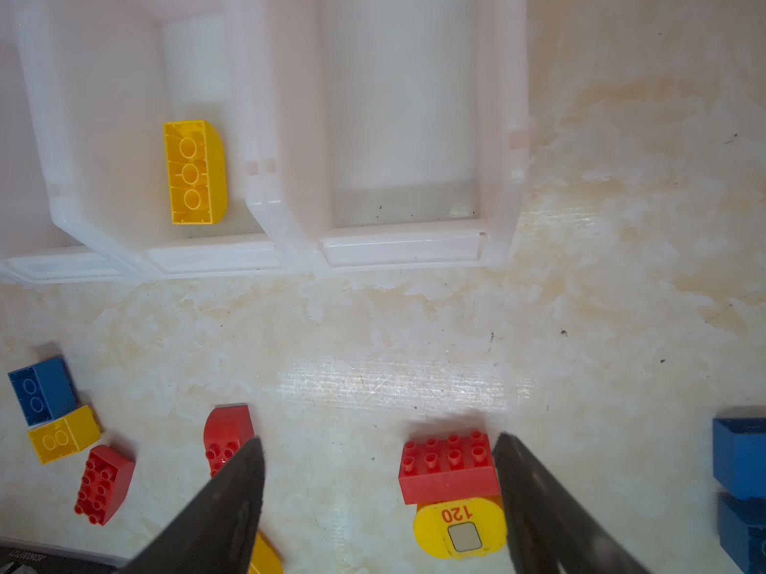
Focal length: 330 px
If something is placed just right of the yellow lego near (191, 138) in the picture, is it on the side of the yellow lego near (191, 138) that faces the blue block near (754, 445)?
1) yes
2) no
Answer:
1)
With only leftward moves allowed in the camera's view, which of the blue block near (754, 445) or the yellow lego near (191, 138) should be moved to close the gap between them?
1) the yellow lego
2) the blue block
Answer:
2)
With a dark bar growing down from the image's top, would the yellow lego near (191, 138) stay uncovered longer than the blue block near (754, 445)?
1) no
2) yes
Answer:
1)
